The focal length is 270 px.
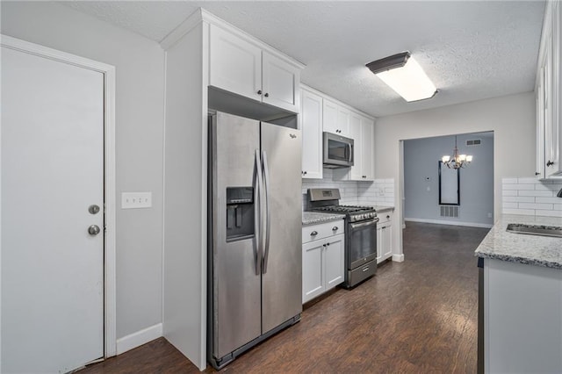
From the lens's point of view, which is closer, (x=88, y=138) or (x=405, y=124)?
(x=88, y=138)

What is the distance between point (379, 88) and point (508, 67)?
1.21 metres

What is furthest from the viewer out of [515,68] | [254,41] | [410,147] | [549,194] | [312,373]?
[410,147]

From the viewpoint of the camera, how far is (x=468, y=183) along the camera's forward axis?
803 cm

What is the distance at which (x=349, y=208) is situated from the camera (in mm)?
3742

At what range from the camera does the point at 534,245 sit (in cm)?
147

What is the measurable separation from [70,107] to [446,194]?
30.3 ft

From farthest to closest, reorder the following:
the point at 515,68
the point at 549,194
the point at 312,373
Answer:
the point at 549,194, the point at 515,68, the point at 312,373

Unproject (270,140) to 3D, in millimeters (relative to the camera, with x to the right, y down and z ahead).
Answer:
(-80, -374, 2186)

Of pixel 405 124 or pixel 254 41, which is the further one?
pixel 405 124

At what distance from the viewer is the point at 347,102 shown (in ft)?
12.7

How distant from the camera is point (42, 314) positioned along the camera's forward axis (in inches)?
68.0

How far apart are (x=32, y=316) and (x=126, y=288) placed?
53cm

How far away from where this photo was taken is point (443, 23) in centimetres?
197

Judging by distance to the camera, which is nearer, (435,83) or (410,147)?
(435,83)

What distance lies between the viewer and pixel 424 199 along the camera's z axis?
28.9ft

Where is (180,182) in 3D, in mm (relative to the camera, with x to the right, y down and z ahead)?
(-758, -36, 2068)

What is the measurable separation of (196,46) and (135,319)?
81.9 inches

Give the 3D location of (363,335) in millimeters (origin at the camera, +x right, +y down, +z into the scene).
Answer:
(675, 1223, 2256)

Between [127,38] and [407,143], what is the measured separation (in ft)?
28.4

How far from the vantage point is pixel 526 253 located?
1.29 metres

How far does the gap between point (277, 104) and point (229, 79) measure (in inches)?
21.1

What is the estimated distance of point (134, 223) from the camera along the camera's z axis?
83.1 inches
